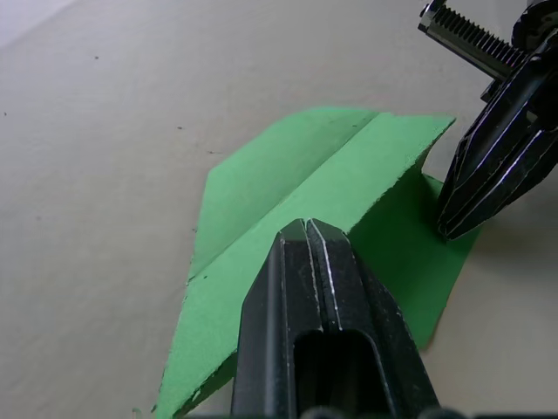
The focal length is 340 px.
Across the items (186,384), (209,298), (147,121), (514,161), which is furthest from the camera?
(147,121)

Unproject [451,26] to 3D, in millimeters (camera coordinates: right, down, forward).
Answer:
(77, -81, 151)

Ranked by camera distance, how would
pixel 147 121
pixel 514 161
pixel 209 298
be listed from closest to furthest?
pixel 209 298 → pixel 514 161 → pixel 147 121

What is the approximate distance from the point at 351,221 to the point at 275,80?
117 millimetres

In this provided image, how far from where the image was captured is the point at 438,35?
0.505ft

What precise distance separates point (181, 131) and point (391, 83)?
4.87 inches

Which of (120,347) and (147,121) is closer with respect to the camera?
(120,347)

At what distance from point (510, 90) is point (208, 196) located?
0.129 meters

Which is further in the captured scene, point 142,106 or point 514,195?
point 142,106

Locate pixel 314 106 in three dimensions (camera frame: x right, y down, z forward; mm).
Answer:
(19, -55, 186)

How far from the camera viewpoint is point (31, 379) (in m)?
0.100

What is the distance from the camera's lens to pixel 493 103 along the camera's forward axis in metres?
0.139

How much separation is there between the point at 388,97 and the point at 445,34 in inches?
1.78

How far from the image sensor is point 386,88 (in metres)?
0.197

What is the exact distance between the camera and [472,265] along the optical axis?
136mm

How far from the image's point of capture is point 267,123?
0.178 metres

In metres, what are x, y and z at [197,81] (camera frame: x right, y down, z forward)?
(-0.045, -0.070, 0.189)

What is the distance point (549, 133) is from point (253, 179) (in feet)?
0.380

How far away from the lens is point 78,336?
10.8 centimetres

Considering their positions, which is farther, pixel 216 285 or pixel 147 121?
pixel 147 121

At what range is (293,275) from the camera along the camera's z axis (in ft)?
0.215

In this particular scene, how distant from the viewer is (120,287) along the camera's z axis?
0.120 meters

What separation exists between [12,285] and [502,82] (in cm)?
20.9
